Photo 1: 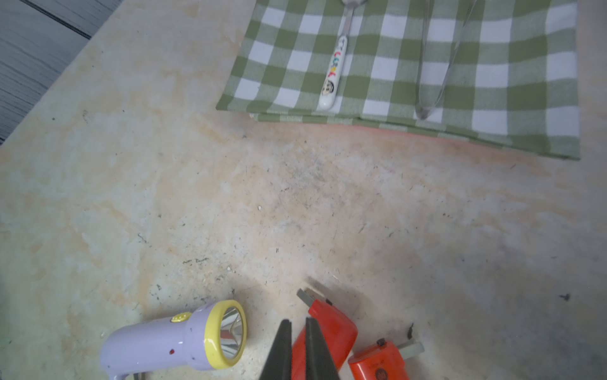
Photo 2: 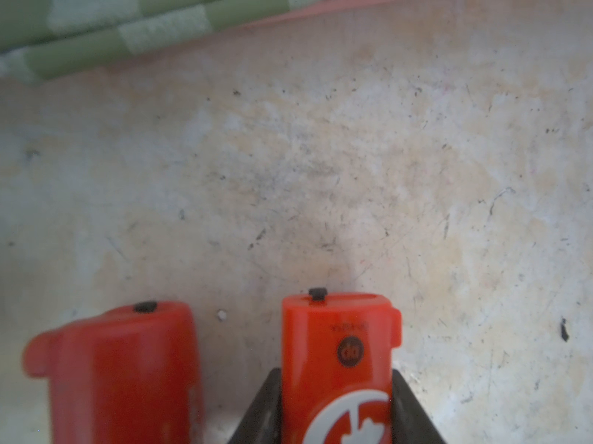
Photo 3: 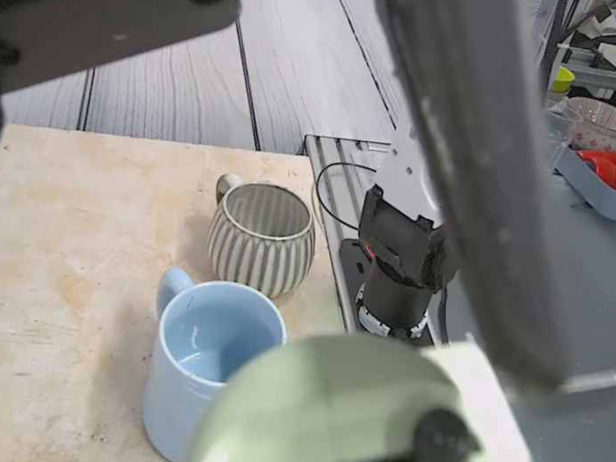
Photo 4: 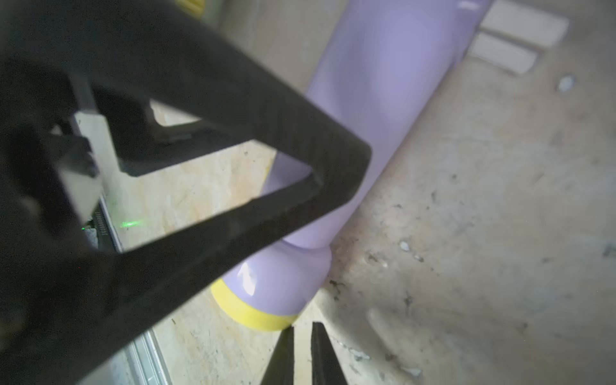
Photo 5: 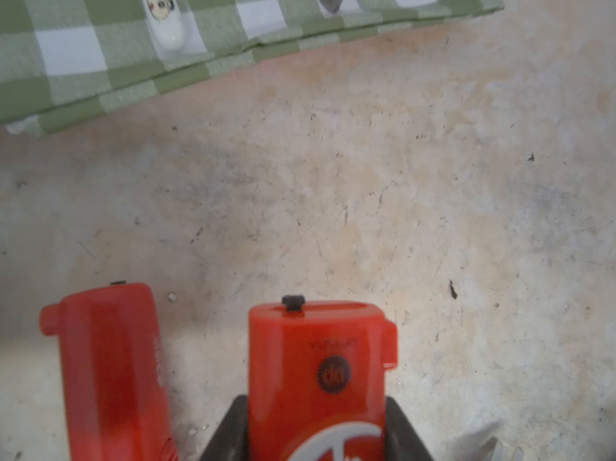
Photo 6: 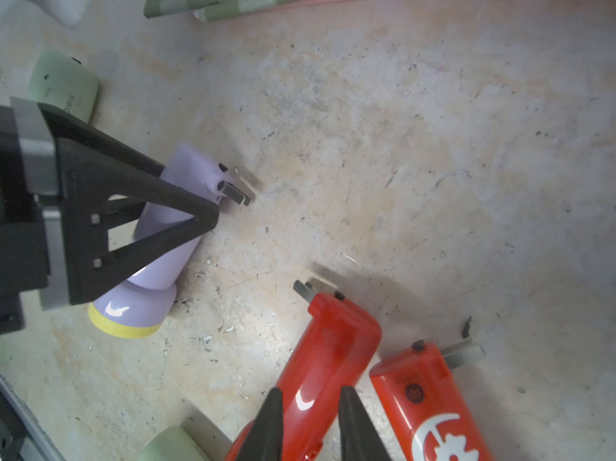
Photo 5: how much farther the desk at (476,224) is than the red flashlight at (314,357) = 136 mm.
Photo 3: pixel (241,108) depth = 798 mm.
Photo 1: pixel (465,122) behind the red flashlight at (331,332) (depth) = 33 mm.
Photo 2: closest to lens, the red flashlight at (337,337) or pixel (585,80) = The red flashlight at (337,337).
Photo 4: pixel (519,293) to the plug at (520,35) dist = 73 mm.
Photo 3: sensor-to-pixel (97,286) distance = 539 mm.
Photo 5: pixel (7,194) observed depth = 136 mm.
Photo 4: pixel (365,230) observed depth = 94 mm.
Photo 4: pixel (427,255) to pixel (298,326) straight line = 75 mm.
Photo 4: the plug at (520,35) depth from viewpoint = 65 mm.
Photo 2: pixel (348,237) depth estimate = 101 mm.
